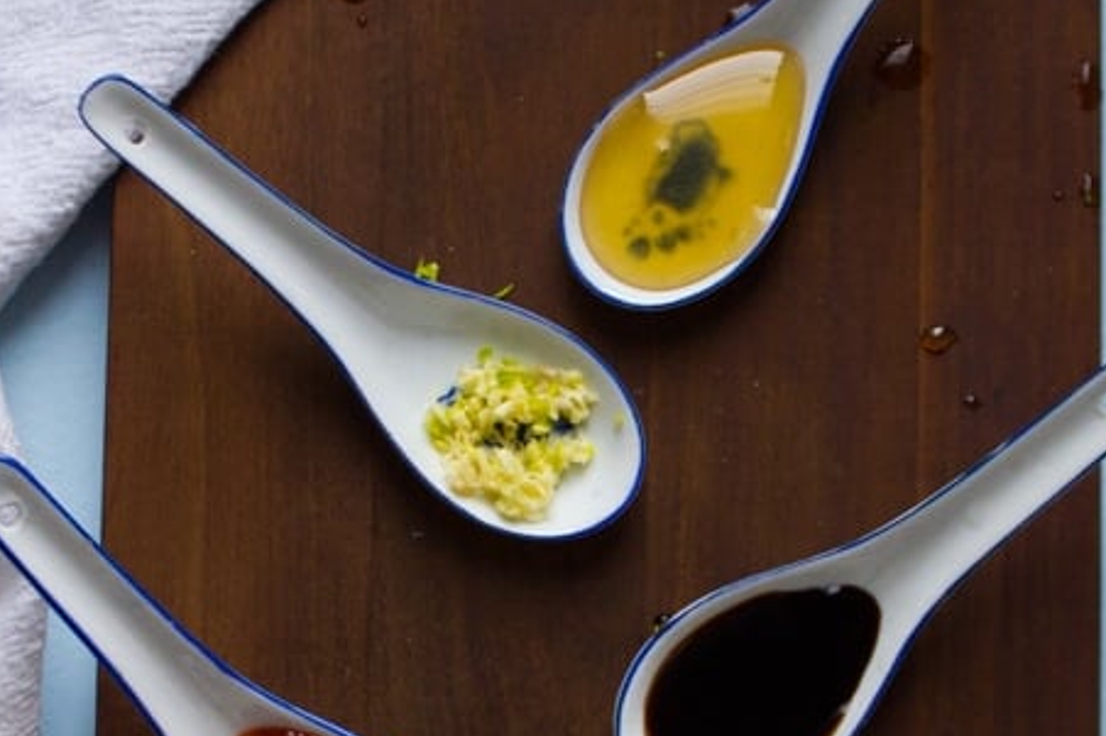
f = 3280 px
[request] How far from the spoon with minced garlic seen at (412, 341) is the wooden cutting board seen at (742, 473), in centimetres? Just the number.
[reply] 7.2
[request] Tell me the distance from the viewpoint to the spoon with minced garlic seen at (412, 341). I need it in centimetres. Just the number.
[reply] 66.0
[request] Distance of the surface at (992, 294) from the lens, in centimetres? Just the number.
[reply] 66.5
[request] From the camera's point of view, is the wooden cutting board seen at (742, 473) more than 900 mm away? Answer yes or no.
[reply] no
